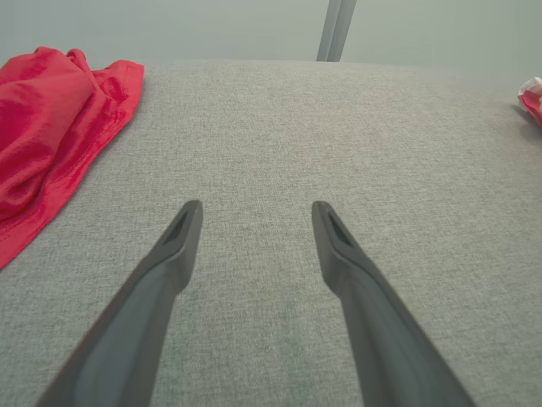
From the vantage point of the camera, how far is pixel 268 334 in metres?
0.127

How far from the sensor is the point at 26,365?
0.103 meters

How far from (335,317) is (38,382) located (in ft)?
0.426

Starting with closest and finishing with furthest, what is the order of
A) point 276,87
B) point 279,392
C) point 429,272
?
point 279,392, point 429,272, point 276,87

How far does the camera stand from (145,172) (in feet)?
0.572

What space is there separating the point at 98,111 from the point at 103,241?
0.355ft

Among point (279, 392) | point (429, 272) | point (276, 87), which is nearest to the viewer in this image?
point (279, 392)

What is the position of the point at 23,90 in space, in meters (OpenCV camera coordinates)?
(-0.141, -0.065, 0.140)

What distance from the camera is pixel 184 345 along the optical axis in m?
0.118

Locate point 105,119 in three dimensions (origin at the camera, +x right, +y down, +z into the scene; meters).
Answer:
(-0.127, -0.065, 0.200)

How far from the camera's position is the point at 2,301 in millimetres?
114

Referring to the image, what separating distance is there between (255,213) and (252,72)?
0.189m

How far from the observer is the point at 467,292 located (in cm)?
15.4

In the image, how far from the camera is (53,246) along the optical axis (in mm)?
134

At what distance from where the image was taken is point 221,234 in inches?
6.05

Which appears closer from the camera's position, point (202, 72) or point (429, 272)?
point (429, 272)

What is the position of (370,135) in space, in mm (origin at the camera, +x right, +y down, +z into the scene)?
(81, -56, 233)

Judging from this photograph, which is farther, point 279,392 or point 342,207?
point 342,207

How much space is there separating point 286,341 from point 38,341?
10.8 cm

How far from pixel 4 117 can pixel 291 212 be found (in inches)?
6.63

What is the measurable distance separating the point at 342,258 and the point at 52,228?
0.150 meters

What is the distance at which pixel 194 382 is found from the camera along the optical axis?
0.365 ft

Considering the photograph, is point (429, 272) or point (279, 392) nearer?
point (279, 392)
